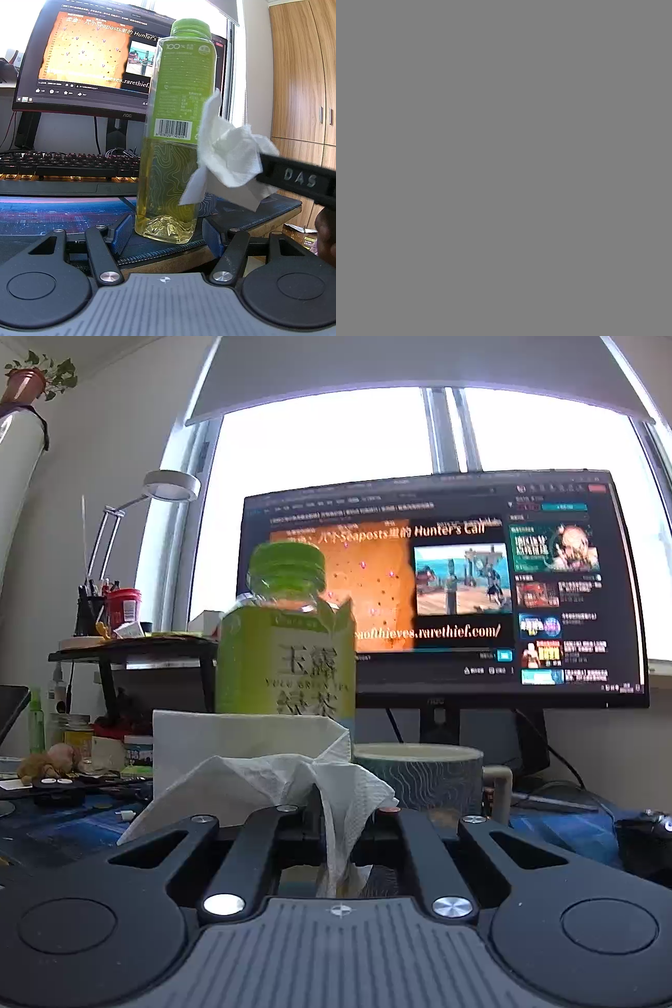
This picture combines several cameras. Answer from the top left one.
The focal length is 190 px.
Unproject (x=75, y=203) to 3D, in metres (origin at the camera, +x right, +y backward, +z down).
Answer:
(-0.104, -0.195, 0.039)

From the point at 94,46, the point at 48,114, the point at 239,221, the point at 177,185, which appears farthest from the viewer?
the point at 48,114

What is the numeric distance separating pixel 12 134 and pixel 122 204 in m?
0.457

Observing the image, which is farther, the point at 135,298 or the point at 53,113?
the point at 53,113

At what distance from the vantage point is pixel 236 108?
1016 millimetres

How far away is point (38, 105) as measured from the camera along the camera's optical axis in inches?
13.72

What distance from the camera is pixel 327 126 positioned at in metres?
0.876

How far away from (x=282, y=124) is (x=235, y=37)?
0.654 metres

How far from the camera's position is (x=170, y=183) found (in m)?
0.142

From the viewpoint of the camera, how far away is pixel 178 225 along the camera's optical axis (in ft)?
0.476

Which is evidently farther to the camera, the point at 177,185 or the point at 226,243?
the point at 177,185

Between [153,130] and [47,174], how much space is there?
0.536 feet

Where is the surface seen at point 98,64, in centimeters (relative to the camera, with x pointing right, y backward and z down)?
(-17.0, -40.2, -25.6)

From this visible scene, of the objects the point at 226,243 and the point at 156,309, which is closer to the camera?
the point at 156,309

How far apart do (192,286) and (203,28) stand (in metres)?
0.177

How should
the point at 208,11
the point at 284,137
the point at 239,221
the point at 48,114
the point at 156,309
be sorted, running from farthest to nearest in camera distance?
the point at 284,137 > the point at 208,11 > the point at 48,114 > the point at 239,221 > the point at 156,309

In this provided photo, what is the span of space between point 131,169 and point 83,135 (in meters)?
0.323

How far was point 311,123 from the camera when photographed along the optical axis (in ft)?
3.155

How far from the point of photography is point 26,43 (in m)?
0.295

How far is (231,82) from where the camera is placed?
3.350 feet

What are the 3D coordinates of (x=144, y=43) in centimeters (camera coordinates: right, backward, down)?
(-6.3, -44.5, -34.0)

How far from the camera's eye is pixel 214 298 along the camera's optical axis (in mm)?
49

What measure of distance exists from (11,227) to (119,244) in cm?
10.3
